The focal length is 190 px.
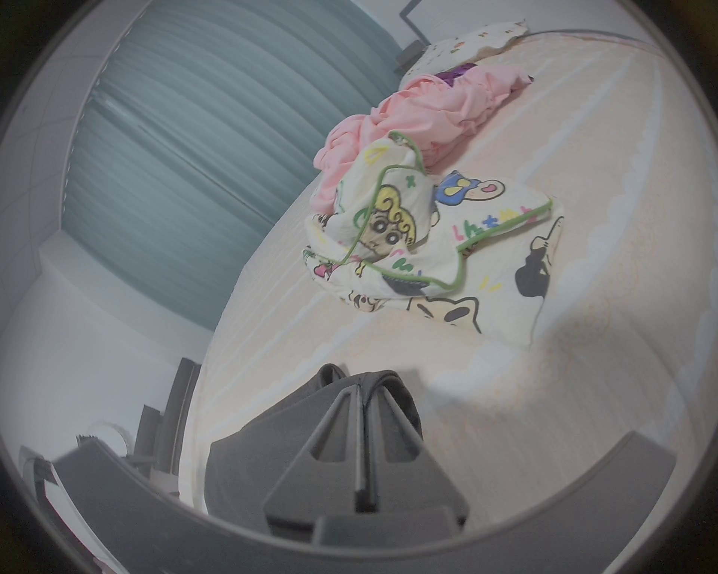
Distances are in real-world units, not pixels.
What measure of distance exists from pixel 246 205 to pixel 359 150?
1.56m

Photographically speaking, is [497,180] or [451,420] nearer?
[451,420]

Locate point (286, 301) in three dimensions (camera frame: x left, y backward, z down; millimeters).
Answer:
(113, -293, 21)

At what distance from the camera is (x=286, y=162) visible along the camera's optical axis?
1219mm

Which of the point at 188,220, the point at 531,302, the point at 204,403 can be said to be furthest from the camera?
the point at 188,220

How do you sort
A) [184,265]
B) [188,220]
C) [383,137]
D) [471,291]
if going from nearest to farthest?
[471,291]
[383,137]
[188,220]
[184,265]

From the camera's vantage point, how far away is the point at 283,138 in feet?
3.64

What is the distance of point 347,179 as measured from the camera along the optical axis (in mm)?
128

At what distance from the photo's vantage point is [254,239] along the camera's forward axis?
1521mm

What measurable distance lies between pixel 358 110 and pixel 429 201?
5.088 ft

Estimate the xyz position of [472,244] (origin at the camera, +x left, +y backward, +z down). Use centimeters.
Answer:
(-6.5, -10.0, -2.5)

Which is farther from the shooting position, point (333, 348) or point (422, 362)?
point (333, 348)

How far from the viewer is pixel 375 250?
0.13 metres

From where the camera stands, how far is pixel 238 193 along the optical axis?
4.150 ft

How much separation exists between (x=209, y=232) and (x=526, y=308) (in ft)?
6.38

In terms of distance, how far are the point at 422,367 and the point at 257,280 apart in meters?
0.60

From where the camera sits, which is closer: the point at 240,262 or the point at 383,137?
the point at 383,137

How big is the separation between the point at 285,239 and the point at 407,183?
543 mm

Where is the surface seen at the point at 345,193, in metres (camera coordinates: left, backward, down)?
(0.009, -0.129, -0.067)

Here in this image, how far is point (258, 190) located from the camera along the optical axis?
50.85 inches

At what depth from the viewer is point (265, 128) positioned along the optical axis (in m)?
1.04

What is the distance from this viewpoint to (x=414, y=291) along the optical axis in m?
0.10

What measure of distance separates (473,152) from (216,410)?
0.59m
